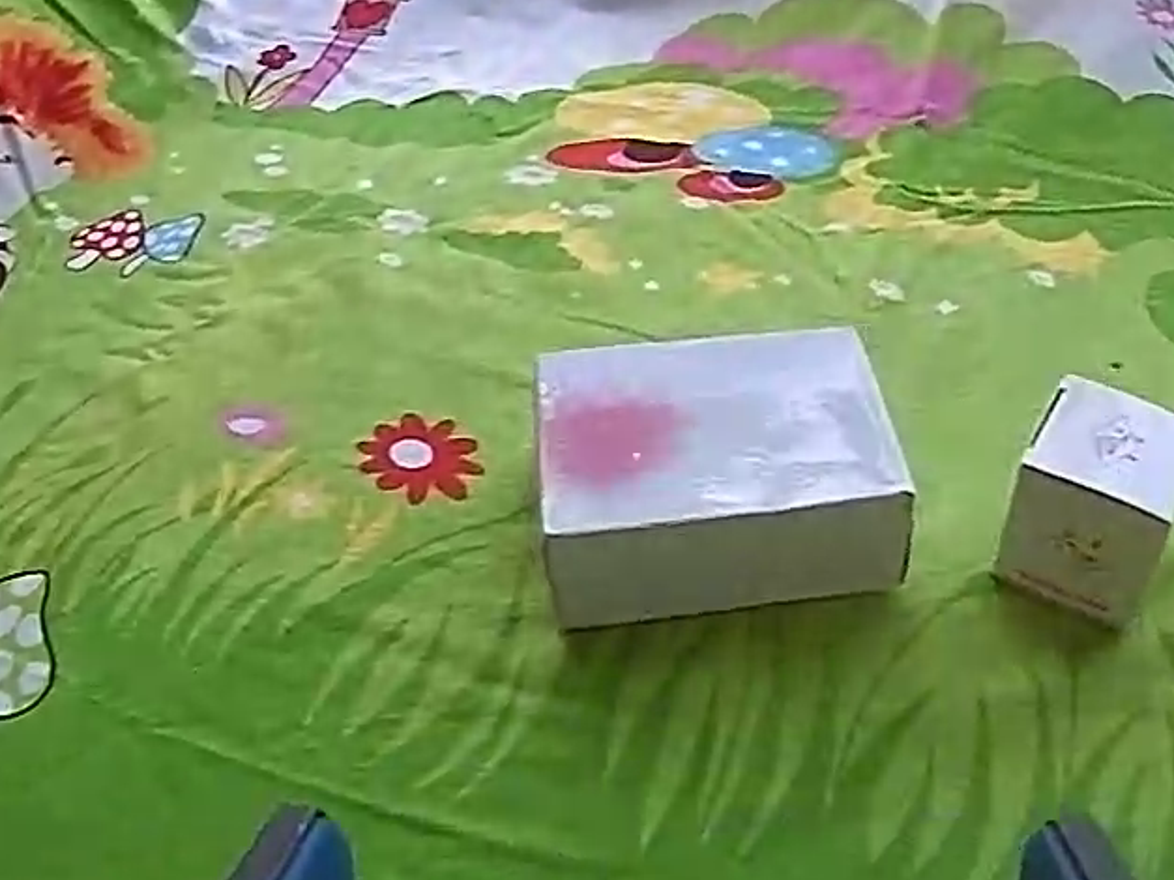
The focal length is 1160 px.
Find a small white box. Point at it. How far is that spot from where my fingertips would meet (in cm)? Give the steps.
Where the fingertips would meet: at (698, 832), depth ≈ 12.9 cm
Small white box: at (727, 472), depth ≈ 27.3 cm
Ahead = object depth - fingertip depth = 27.3 - 12.9 = 14.4 cm
Right of the fingertips ≈ 0.8 cm
Down from the fingertips ≈ -4.6 cm
Distance = √(ahead² + right² + down²) = √(14.4² + 0.8² + (-4.6)²) = 15.1 cm
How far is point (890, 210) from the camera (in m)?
0.411
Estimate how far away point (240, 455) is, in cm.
32.6
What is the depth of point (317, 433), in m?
0.333
